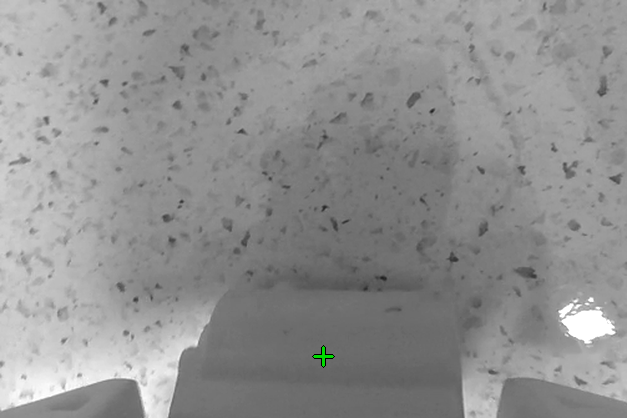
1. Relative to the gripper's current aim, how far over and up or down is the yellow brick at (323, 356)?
right by 0.0 inches, then up by 0.6 inches
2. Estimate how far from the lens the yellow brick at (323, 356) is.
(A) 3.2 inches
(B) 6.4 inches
(A)
